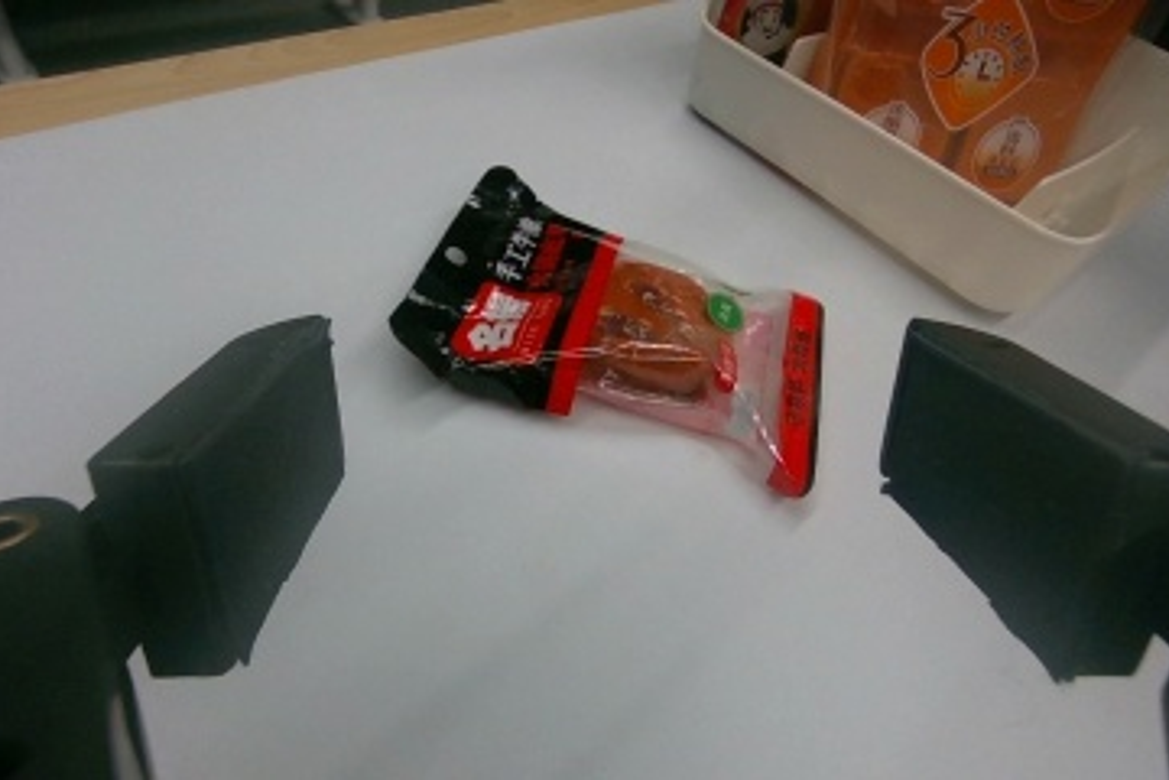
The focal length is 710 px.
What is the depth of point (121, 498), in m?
0.064
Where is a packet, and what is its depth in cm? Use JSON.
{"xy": [550, 313], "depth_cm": 25.5}
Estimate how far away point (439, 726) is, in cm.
17.6
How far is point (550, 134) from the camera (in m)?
0.365
